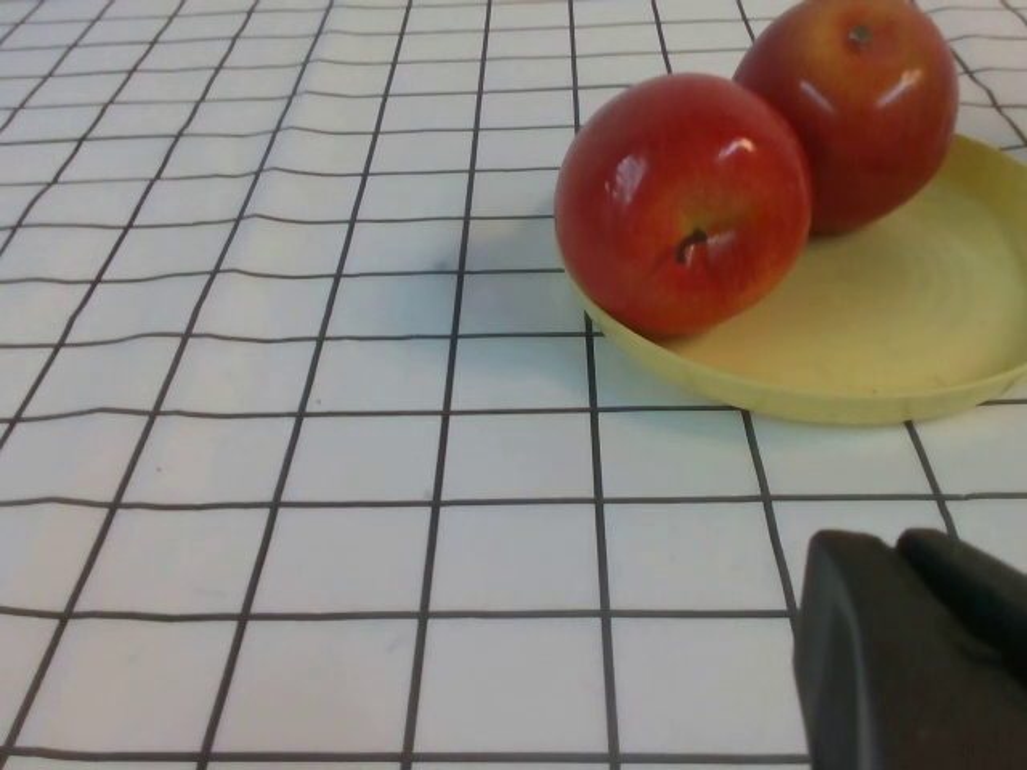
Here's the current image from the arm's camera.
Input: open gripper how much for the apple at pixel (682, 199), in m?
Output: about 0.080 metres
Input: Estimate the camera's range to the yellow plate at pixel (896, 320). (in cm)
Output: about 33.7 centimetres
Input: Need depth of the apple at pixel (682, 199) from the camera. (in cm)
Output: about 28.9 centimetres
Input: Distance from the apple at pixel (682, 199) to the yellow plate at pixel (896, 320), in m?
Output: about 0.101 metres
